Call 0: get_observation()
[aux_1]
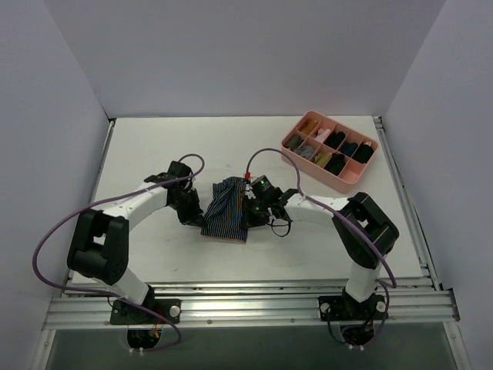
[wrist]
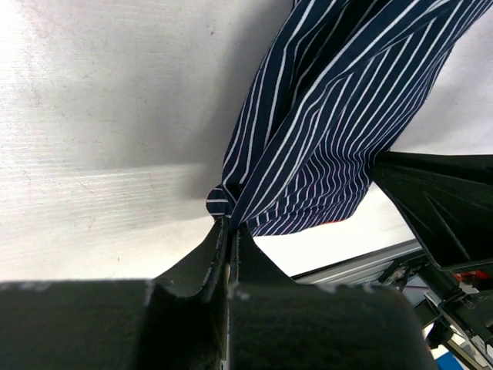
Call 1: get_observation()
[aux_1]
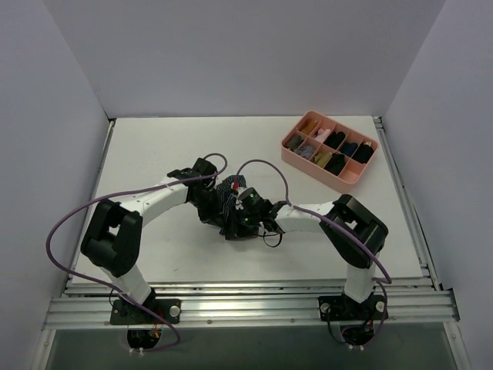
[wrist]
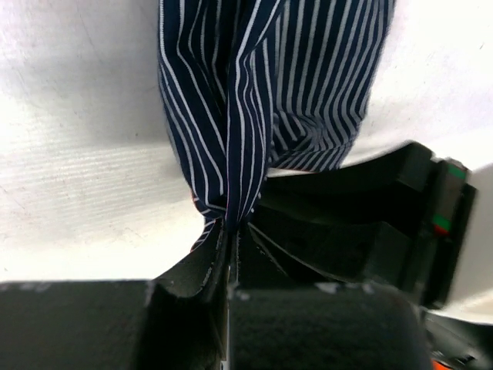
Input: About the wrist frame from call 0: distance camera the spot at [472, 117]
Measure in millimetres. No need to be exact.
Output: 260 mm
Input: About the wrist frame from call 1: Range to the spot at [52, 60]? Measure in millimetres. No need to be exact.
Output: 113 mm
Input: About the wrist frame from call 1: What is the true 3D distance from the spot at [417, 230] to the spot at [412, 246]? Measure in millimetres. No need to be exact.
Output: 6 mm
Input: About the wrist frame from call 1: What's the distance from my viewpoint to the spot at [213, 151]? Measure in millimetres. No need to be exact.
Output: 138 mm
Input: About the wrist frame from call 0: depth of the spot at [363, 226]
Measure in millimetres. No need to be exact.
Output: 325 mm
